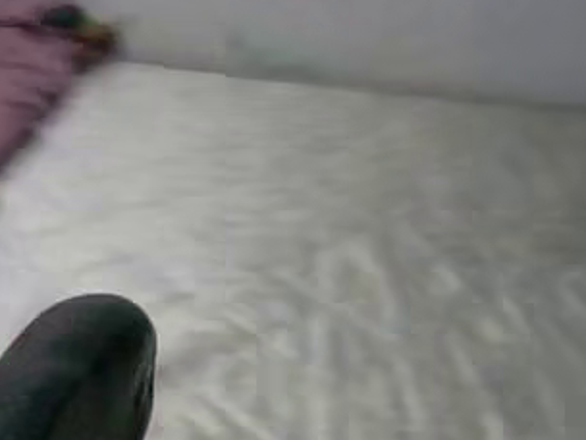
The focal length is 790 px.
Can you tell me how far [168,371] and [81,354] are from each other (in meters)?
0.62

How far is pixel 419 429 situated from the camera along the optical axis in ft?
2.10

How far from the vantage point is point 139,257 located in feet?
2.78

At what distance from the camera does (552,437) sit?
647 mm

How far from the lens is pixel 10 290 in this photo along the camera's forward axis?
2.532 feet

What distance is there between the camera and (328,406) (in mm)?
658

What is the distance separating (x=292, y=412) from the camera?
0.65 metres

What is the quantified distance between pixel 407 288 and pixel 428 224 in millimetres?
161

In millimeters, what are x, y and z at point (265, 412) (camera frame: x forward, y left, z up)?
(644, 23, -159)

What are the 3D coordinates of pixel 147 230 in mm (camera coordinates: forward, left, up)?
(899, 162, -14)

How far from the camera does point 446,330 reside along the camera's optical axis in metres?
0.78

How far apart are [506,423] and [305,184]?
478 millimetres

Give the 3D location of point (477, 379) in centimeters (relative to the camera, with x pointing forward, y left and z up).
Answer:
(71.0, -17.0, -14.7)

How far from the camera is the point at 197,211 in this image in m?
0.95

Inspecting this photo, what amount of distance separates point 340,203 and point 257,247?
16.6 cm

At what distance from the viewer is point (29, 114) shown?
1.11 m

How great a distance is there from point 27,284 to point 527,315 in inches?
19.95
